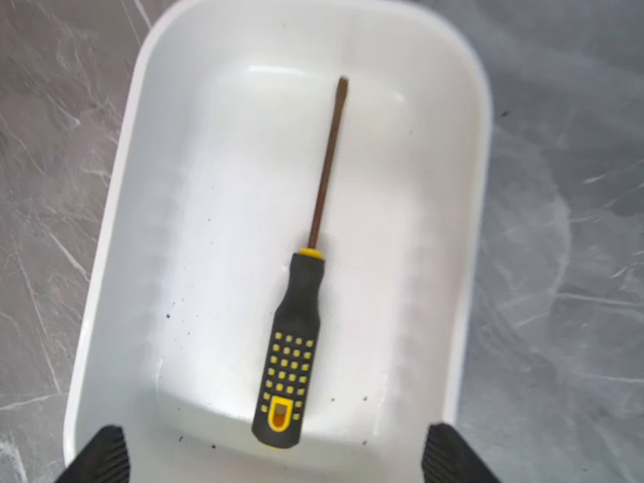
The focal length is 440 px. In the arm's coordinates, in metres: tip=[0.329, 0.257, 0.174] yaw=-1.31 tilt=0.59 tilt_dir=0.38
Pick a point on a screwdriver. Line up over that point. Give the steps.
Screwdriver: at (296, 319)
Where the gripper would land: (304, 336)
Gap right in the image: about -0.004 m
Gap up in the image: about 0.008 m
Image right, in the arm's axes = (cos(yaw), sin(yaw)) = (cos(-1.31), sin(-1.31)) = (0.258, -0.966)
Image up, in the arm's axes = (-sin(yaw), cos(yaw)) = (0.966, 0.258)
Move = gap right * image right + gap up * image up = -0.004 * (0.258, -0.966) + 0.008 * (0.966, 0.258) = (0.007, 0.006) m
Target = tip + move = (0.329, 0.257) + (0.007, 0.006) = (0.336, 0.263) m
Length of the move = sqrt(0.007^2 + 0.006^2) = 0.009 m
Lined up before moving (within 0.02 m)? 0.009 < 0.02, so yes
